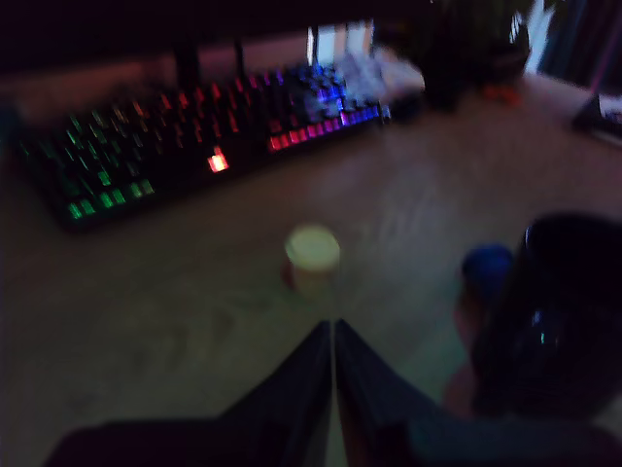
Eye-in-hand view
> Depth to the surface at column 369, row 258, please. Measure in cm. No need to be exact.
about 35 centimetres
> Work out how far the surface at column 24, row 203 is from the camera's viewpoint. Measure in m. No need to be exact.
about 0.37 metres
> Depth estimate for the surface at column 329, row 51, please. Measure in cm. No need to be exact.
about 58 centimetres
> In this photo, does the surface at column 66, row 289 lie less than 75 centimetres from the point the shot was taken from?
yes
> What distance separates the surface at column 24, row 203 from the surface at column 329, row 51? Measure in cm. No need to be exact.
about 40 centimetres
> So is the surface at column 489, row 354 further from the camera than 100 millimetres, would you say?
yes
